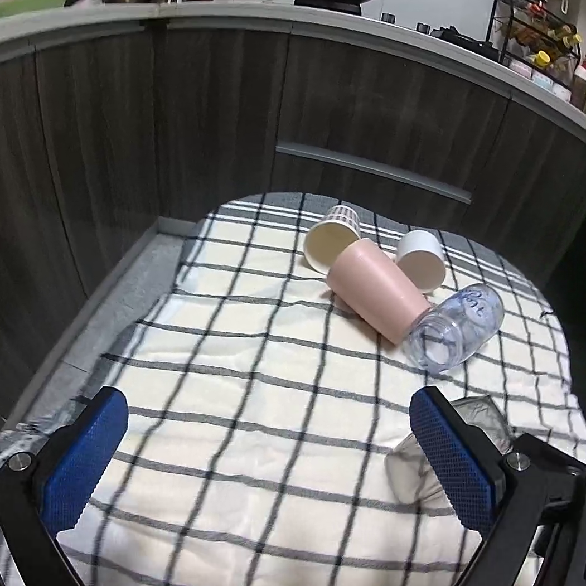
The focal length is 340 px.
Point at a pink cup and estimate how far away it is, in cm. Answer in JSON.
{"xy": [363, 275], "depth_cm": 35.0}
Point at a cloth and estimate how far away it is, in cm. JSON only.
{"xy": [243, 509], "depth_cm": 22.2}
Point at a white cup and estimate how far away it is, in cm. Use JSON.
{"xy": [419, 252], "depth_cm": 38.8}
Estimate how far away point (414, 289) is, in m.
0.341
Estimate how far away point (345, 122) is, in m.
0.815
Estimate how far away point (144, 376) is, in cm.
29.7
